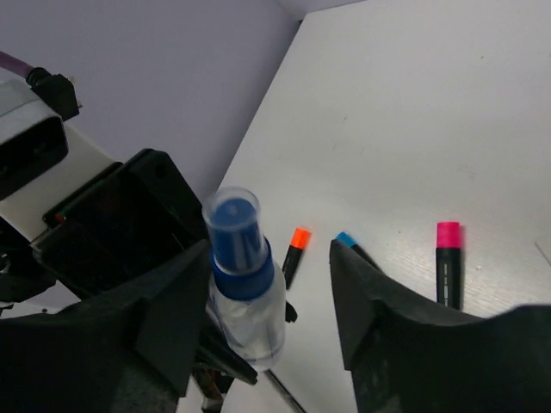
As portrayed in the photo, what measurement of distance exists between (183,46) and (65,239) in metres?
0.721

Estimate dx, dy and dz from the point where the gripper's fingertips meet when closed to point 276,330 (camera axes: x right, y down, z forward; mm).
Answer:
(3, 38, 3)

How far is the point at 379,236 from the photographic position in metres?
0.479

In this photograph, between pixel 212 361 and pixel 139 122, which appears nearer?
pixel 212 361

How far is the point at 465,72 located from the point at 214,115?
56.7 centimetres

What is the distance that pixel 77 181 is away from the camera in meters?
0.175

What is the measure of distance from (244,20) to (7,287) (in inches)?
30.58

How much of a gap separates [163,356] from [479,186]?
42.1 cm

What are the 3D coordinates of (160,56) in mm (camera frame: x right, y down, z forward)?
(-269, -324, 735)

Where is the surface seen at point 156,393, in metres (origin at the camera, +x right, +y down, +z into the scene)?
(-0.033, 0.049, 0.086)

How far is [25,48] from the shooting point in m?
0.604

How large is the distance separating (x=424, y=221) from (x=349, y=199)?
0.435ft

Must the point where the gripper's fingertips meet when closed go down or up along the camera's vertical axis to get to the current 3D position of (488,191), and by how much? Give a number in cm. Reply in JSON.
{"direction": "up", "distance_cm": 3.4}

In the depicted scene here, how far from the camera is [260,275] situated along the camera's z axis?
0.382ft

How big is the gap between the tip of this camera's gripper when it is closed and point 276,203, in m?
0.515

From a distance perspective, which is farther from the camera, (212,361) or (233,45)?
(233,45)

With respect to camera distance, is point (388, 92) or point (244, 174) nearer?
point (388, 92)

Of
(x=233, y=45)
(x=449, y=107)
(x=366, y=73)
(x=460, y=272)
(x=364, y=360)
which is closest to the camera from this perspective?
(x=364, y=360)

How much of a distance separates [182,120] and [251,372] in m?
0.723

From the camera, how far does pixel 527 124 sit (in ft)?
1.291

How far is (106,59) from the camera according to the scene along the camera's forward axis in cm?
67.8

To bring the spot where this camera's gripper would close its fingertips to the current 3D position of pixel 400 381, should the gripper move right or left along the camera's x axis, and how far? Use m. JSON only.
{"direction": "right", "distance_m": 0.027}

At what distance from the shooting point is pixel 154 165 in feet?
0.596

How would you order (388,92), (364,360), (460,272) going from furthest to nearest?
(388,92), (460,272), (364,360)

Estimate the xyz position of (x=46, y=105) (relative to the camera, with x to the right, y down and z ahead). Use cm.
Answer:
(-10.0, -4.2, 14.2)

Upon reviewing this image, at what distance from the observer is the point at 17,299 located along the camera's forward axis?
0.269 m

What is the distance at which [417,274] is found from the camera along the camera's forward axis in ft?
1.383
